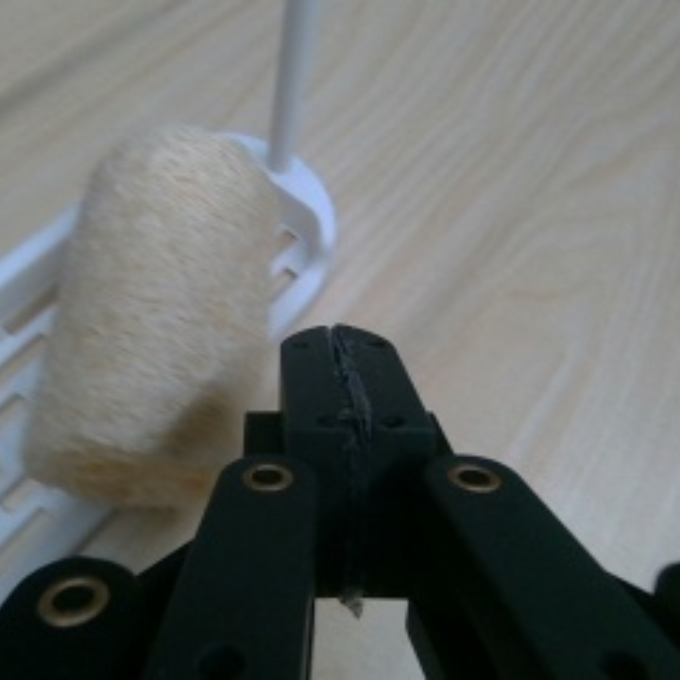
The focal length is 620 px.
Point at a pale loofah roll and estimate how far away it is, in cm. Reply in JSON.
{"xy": [162, 307], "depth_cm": 12.3}
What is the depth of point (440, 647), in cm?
7.0
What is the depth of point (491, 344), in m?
0.187
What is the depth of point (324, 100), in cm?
22.7
